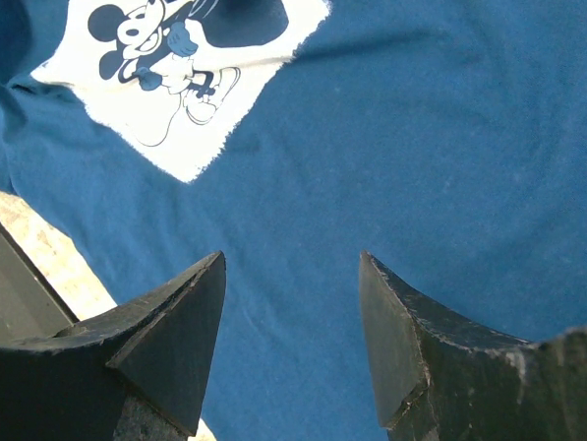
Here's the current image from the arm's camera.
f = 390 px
Estimate the real-world distance between the spot at pixel column 137, row 402 and the spot at pixel column 539, row 340. Report lengths in cm. Roughly is fine. 21
Need the farther of the spot at pixel column 326, row 267 and the spot at pixel column 503, row 253 from the camera. spot at pixel column 326, row 267
How far is the spot at pixel column 137, row 402 from me, looking through this camera in cm? Roughly is fine. 8
Estimate how far from the lens the spot at pixel column 539, row 340 is. Report lengths in cm. Roughly is fine. 20
In terms of depth, which comes first from the camera: the spot at pixel column 342, row 433 or the spot at pixel column 503, row 63? spot at pixel column 503, row 63
Say the depth of the spot at pixel column 170, row 21. Report lengths in cm. Roughly is fine. 27
How far from the spot at pixel column 503, row 253 is the spot at pixel column 326, row 267 in cm? Roughly is fine. 10
How distant is the spot at pixel column 170, row 21 from the spot at pixel column 503, row 63 in cm? Roughly is fine. 22
